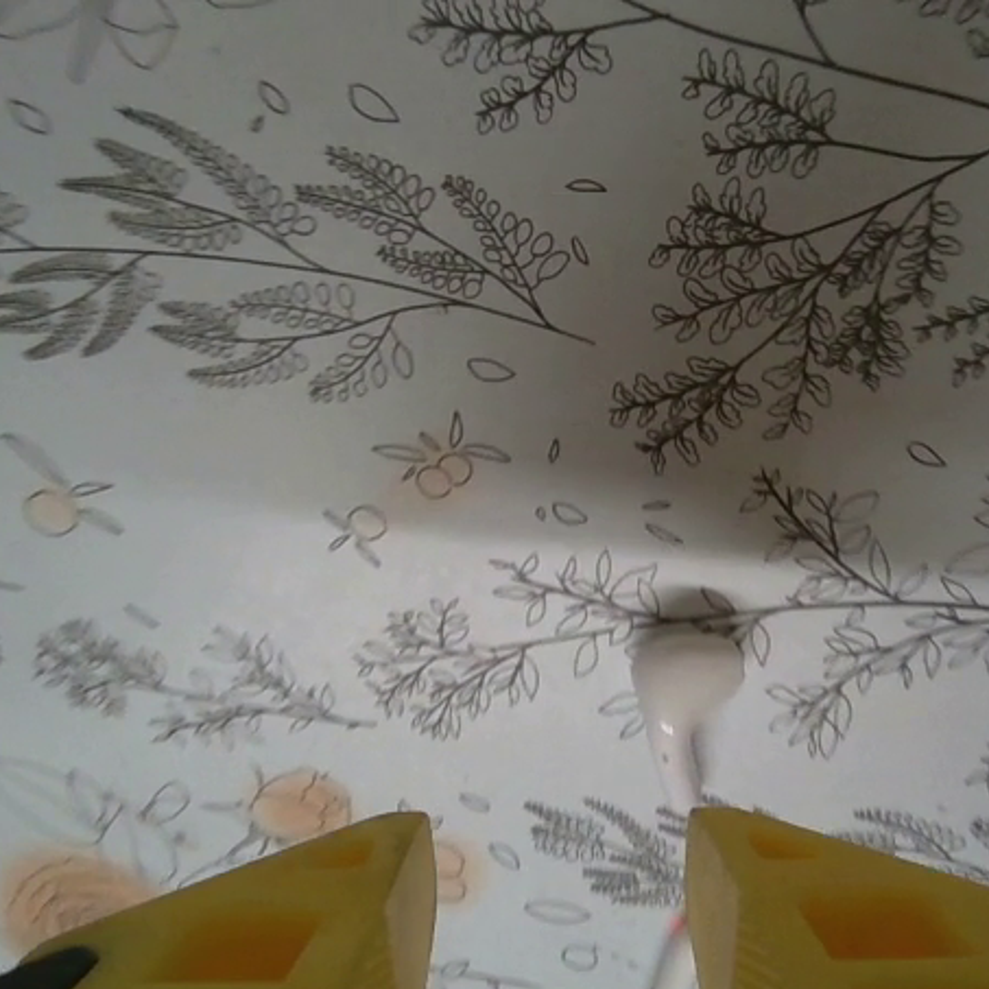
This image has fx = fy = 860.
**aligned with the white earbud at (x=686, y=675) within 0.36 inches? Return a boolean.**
false

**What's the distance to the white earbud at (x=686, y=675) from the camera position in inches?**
~5.2 inches

